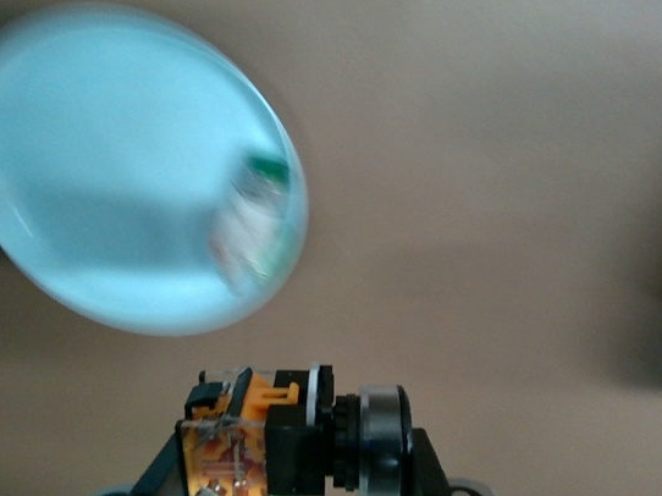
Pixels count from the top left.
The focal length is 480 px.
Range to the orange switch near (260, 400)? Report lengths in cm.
13.7 centimetres
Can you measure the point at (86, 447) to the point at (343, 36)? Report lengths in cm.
37.7 centimetres
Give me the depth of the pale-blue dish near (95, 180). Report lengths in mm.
277 millimetres
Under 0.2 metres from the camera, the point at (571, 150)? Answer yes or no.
no
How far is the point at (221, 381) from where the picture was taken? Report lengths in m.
0.146 metres
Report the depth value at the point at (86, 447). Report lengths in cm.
38.8 centimetres
